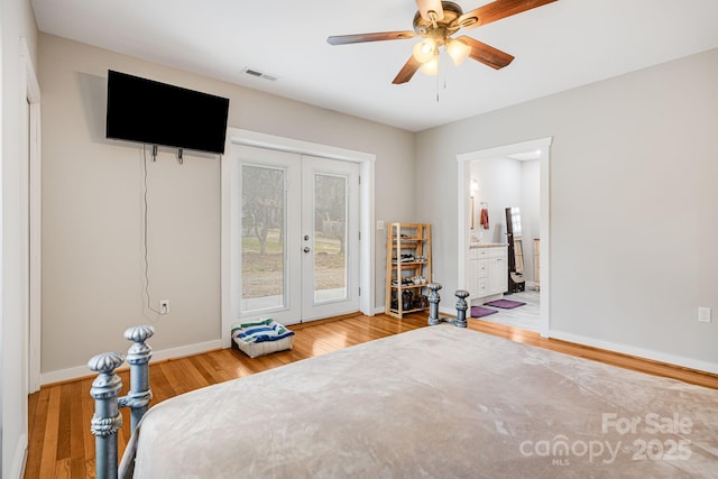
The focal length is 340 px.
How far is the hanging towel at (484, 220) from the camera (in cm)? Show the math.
Edge pixels: (483, 207), (484, 229)
Real size ≈ 38.8 cm
Size in pixels = √((484 − 483)² + (229 − 207)²) = 22 px
Depth = focal length × real size ÷ size in pixels = 340 × 38.8 ÷ 22 = 599.6 cm
